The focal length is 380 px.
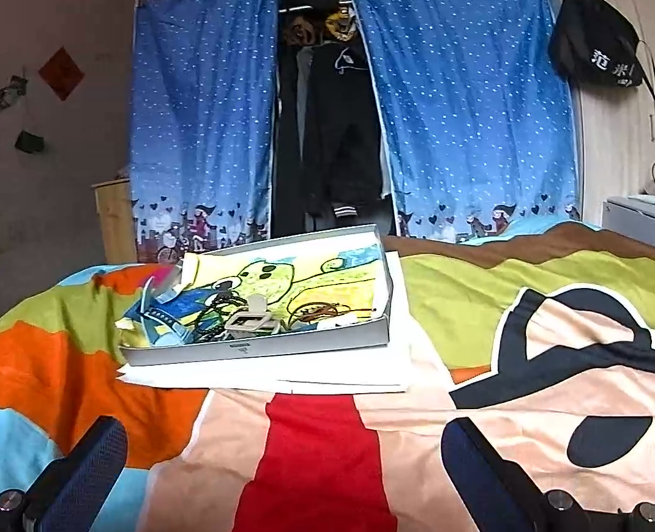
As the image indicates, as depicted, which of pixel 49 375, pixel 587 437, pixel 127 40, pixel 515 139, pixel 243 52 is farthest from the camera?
pixel 127 40

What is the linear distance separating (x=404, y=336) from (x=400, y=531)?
0.776ft

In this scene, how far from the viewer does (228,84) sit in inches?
46.23

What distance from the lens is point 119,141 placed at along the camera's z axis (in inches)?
96.98

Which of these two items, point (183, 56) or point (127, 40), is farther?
point (127, 40)

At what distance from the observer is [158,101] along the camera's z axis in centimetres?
126.9

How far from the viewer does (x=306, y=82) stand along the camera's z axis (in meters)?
1.163

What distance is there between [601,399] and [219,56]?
1.389 meters

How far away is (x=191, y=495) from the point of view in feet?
0.774

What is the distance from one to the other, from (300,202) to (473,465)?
1.228 m

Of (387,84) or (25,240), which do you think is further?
(25,240)

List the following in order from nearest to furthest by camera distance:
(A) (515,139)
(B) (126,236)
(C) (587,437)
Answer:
(C) (587,437), (A) (515,139), (B) (126,236)

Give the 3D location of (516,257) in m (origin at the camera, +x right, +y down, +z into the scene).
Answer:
(0.306, -0.022, 0.554)

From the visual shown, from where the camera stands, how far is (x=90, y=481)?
0.225ft

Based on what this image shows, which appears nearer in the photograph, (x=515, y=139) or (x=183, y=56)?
(x=515, y=139)

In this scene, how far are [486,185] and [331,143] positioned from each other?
1.689ft

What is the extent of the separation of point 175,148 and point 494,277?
123.0cm

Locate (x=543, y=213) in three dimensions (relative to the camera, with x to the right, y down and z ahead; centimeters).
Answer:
(67.9, -18.1, 103.9)

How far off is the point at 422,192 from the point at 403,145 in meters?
0.158

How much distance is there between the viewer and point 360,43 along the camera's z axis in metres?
1.187

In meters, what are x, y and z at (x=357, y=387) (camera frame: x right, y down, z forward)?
(0.034, 0.128, 0.383)

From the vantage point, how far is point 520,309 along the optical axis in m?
0.435

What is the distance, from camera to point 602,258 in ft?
1.590
